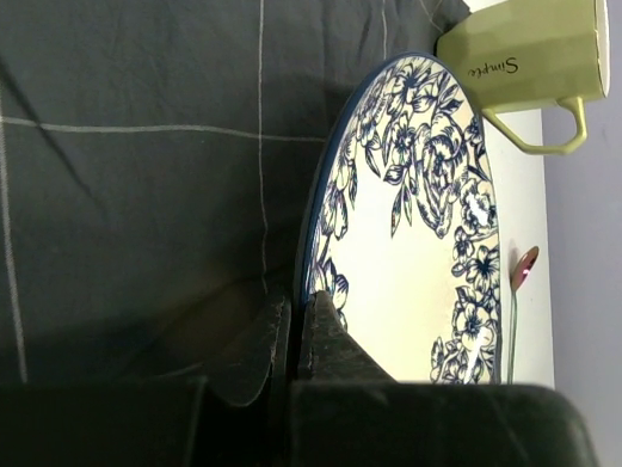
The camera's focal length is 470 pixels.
Locate the plate with one point. If something is missing from the image, reply "n/a". Answer: x=414, y=229
Give a pixel on the cloth, and its distance along the optical axis in millimetres. If something is missing from the image, reply "n/a". Answer: x=105, y=98, 146 mm
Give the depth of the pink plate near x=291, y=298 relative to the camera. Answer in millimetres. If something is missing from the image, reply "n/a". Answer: n/a
What's the camera depth reading for the point at x=160, y=327? Answer in millimetres. Answer: ~156 mm
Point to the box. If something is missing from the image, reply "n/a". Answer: n/a
